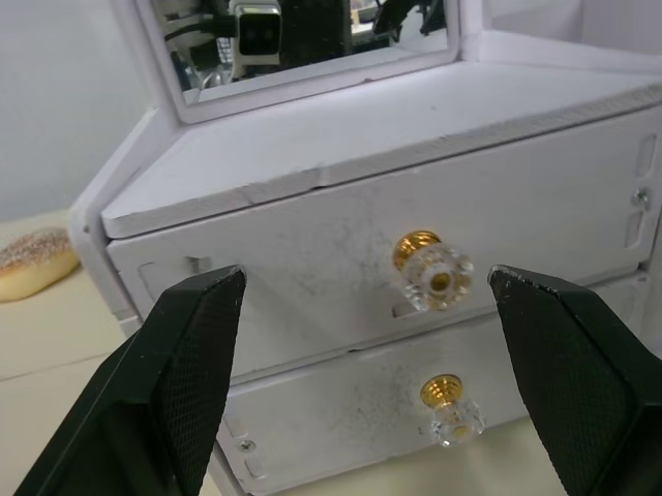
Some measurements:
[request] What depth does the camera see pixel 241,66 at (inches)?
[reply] 8.5
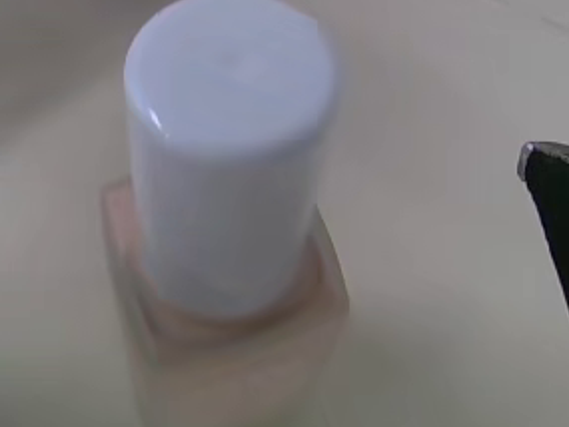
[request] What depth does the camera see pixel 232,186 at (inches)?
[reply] 3.2
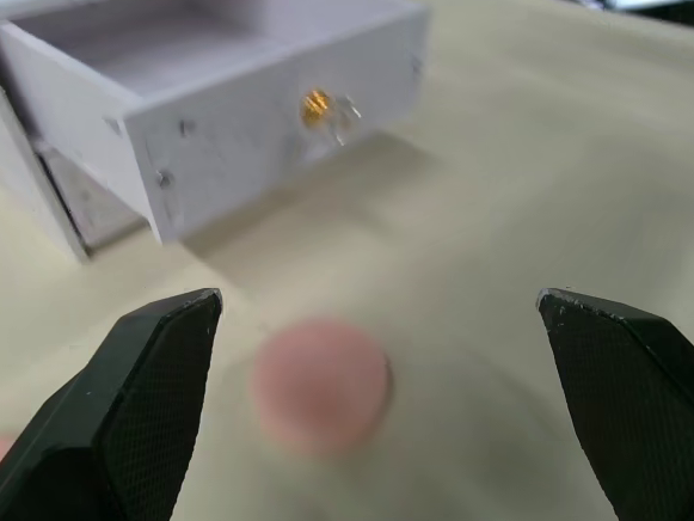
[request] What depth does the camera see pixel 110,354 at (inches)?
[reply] 2.6
